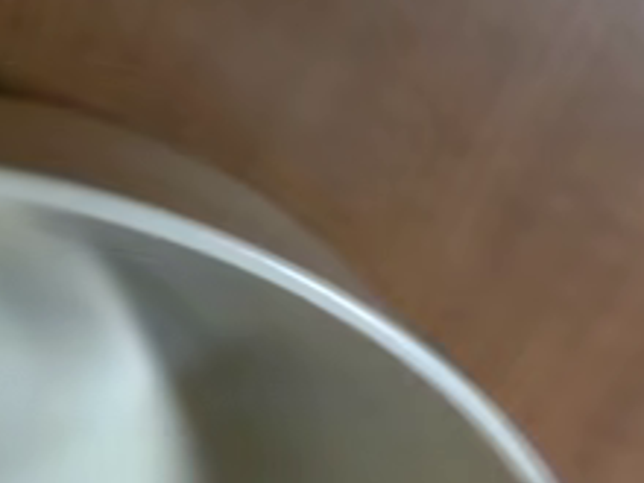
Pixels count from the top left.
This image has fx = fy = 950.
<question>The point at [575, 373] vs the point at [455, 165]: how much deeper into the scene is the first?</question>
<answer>Approximately 1.0 inches</answer>
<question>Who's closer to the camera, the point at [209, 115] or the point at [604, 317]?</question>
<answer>The point at [209, 115]</answer>
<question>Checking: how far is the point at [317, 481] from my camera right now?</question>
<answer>Approximately 6.5 inches</answer>
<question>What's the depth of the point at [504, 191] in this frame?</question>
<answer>Approximately 6.3 inches</answer>
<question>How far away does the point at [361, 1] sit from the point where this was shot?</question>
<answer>Approximately 5.6 inches</answer>
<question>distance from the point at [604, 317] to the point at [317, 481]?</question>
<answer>Approximately 2.3 inches</answer>
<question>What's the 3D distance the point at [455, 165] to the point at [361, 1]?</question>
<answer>Approximately 1.2 inches</answer>
